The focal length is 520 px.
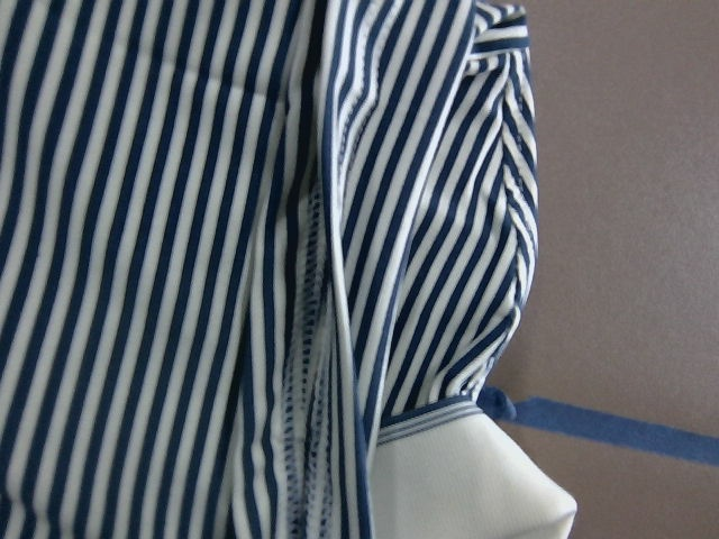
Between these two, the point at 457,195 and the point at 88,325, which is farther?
the point at 457,195

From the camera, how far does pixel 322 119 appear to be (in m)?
0.138

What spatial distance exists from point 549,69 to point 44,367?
0.571 ft

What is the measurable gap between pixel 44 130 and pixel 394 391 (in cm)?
11.5

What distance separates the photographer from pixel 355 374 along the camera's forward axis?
0.138 meters

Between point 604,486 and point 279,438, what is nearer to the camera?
point 279,438

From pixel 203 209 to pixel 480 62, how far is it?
96mm

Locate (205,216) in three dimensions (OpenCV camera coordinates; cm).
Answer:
(-4.1, -1.4, 13.8)

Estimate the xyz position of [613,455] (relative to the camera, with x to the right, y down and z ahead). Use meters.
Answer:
(0.086, 0.064, 0.176)

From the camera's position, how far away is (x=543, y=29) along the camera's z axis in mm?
173

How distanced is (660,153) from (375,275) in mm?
117

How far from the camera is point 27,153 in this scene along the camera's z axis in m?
0.128

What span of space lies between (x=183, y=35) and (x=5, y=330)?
8.7 cm

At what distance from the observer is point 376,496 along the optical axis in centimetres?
13.8

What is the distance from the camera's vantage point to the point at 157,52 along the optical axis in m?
0.136

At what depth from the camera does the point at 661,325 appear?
182 millimetres

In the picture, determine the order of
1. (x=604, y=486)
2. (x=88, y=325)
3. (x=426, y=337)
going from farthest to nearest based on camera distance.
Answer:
(x=604, y=486) > (x=426, y=337) > (x=88, y=325)

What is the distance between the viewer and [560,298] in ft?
0.566

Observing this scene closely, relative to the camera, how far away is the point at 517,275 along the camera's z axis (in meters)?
0.159

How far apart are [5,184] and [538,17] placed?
0.166 meters

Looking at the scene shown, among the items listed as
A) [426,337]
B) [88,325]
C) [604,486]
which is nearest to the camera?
[88,325]

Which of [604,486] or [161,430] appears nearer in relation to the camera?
[161,430]

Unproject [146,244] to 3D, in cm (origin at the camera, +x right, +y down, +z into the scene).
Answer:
(-5.5, -0.6, 13.4)
